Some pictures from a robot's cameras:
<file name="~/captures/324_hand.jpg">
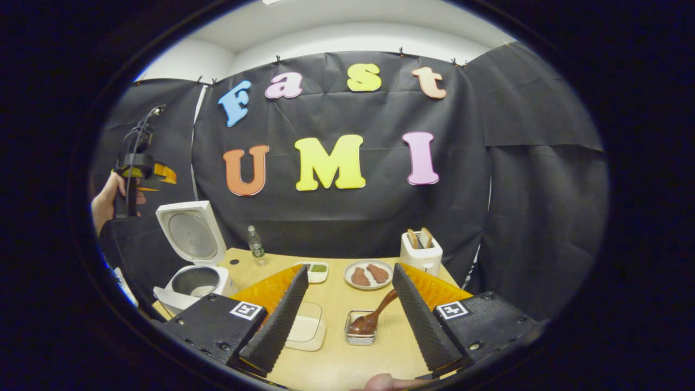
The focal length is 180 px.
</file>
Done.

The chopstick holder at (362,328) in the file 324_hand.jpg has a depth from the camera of 0.30 meters.
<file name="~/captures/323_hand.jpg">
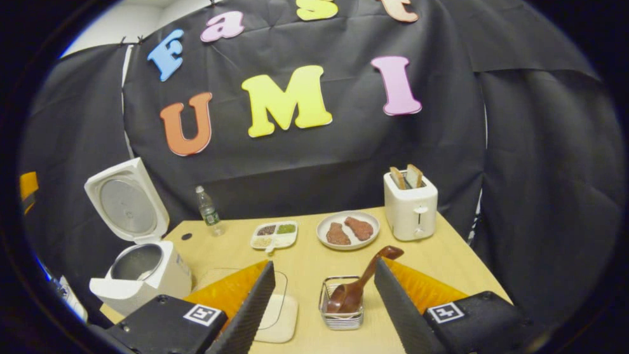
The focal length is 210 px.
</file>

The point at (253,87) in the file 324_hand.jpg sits 0.76 meters from the camera.
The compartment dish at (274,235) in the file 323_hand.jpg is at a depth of 0.67 meters.
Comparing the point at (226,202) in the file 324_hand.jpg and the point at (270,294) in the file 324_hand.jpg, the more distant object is the point at (226,202) in the file 324_hand.jpg.
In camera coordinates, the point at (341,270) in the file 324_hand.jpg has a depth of 0.71 meters.
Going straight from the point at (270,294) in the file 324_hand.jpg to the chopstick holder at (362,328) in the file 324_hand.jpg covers 0.35 meters.
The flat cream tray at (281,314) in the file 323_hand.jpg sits 0.34 meters from the camera.
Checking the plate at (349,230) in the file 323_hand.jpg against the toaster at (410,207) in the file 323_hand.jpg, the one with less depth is the toaster.
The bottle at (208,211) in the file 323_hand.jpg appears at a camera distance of 0.68 meters.
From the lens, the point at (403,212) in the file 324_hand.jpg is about 0.87 meters away.
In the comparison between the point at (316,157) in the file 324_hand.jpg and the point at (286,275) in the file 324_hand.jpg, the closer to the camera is the point at (286,275) in the file 324_hand.jpg.
